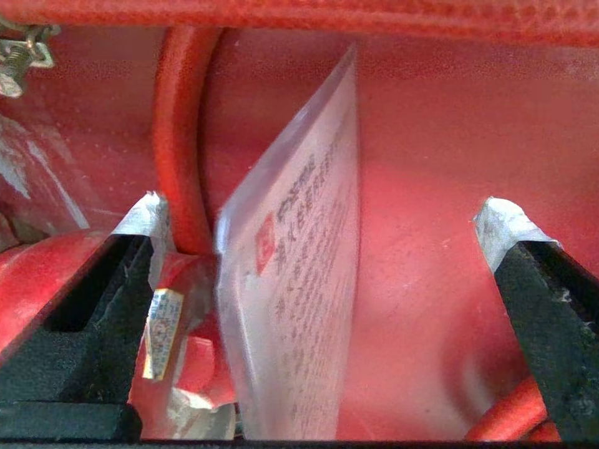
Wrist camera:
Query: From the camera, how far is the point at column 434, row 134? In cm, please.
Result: approx. 18.0 centimetres
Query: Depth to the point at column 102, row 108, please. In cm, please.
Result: approx. 22.5 centimetres
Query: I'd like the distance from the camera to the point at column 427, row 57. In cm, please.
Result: approx. 16.3 centimetres
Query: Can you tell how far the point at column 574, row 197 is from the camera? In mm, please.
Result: approx. 177 millimetres
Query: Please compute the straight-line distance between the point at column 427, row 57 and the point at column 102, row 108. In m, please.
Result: approx. 0.176 metres
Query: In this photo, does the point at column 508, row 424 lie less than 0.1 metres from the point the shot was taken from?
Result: no
